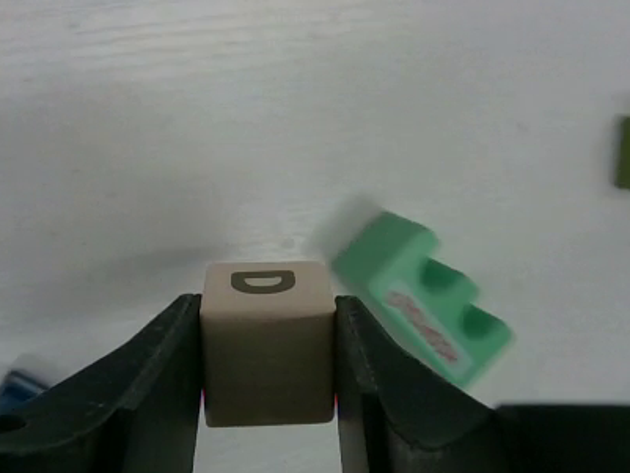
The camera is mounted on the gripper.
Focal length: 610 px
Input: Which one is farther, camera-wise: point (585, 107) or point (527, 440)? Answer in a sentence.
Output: It would be point (585, 107).
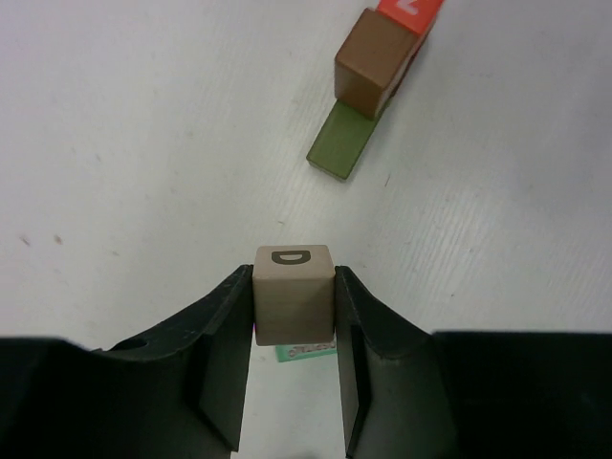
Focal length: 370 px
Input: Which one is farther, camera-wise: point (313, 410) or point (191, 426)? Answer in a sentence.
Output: It would be point (313, 410).
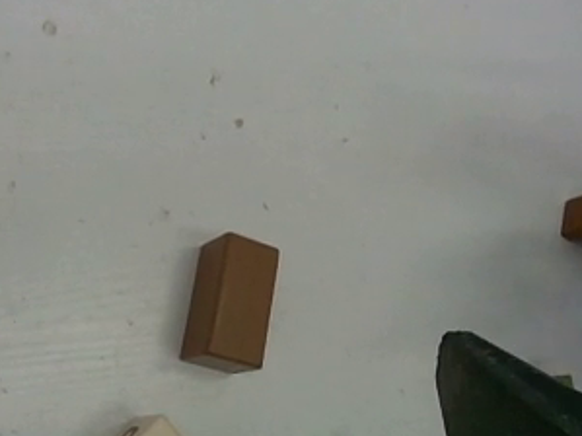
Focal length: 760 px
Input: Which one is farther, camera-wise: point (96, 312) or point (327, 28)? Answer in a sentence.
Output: It would be point (327, 28).
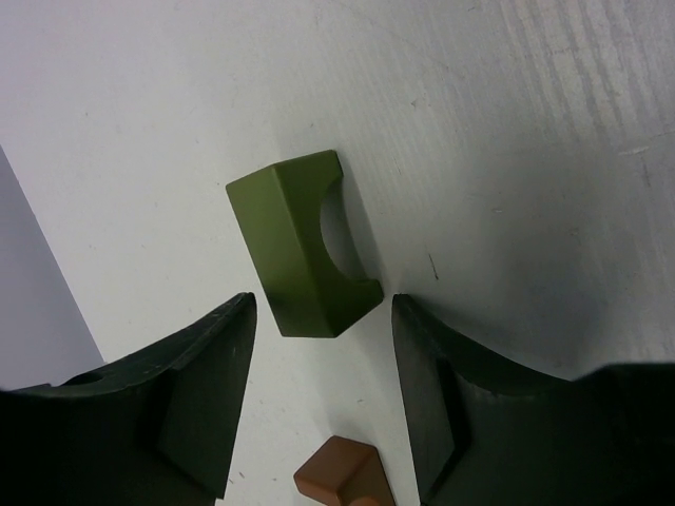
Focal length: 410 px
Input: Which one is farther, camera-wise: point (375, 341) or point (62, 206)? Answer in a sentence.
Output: It would be point (62, 206).
